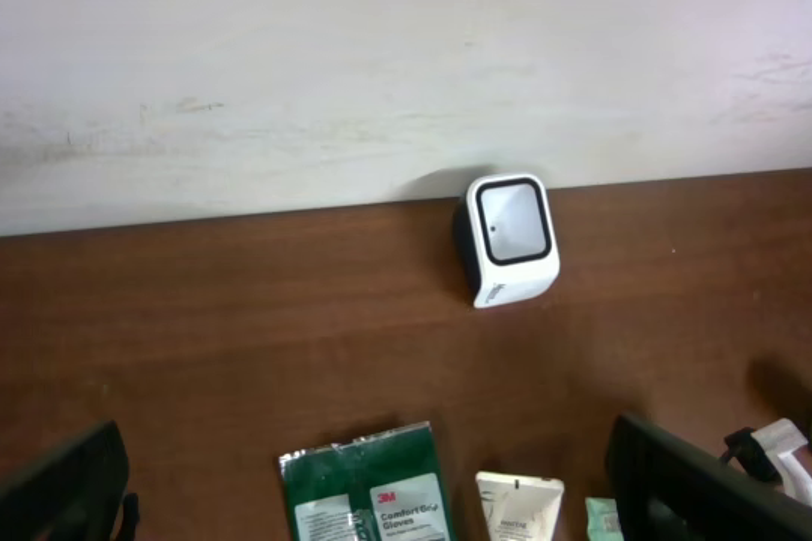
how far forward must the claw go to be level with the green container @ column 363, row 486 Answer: Around 9.3 in to go.
